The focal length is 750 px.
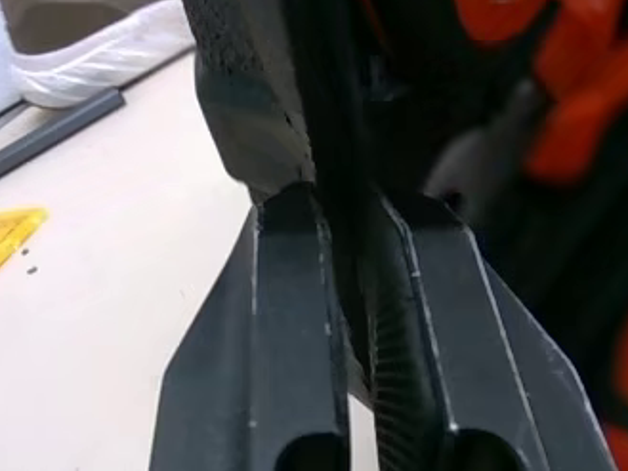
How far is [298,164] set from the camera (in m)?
0.099

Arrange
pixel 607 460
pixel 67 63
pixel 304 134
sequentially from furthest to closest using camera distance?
pixel 67 63, pixel 304 134, pixel 607 460

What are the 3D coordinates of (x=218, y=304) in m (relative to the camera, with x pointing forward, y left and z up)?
(0.072, 0.009, -0.007)

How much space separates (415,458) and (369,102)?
0.052 metres

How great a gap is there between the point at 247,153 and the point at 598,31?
0.073 metres

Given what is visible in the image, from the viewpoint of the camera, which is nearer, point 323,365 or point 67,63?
point 323,365

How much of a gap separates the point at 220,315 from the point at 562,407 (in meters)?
0.031

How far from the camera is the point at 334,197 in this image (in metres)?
0.095

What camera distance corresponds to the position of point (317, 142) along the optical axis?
0.088 metres

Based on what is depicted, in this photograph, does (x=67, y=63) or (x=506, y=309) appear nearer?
(x=506, y=309)

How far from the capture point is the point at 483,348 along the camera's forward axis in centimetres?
6.5

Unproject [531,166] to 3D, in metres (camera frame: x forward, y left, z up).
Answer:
(0.138, -0.039, 0.012)

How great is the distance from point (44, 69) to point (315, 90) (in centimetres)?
59.3

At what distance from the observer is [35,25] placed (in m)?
0.623

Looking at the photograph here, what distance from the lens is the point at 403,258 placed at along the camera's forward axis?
75 mm

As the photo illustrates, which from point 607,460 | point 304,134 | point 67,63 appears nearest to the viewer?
point 607,460

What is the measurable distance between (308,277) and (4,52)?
0.642 metres

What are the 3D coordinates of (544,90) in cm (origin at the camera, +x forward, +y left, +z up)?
(13.2, -4.0, 2.5)

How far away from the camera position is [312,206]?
0.286ft

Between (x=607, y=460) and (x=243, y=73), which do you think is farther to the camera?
(x=243, y=73)

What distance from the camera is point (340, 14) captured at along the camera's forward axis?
0.255 ft

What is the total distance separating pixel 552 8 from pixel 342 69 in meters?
0.059

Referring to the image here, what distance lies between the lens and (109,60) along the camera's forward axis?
0.617 metres
